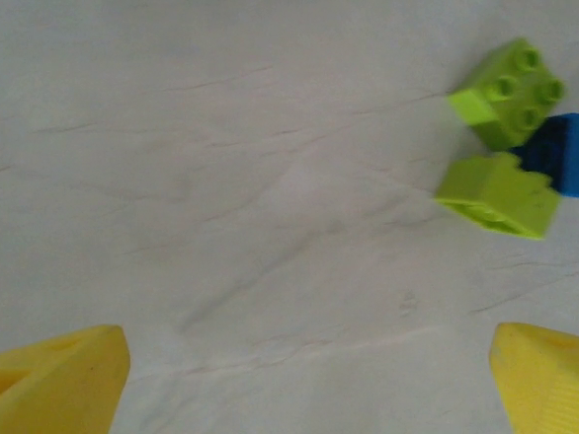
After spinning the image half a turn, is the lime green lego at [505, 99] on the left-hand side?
yes
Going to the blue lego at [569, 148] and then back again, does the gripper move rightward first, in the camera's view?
yes
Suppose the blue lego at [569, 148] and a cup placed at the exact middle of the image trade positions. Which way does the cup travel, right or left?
right
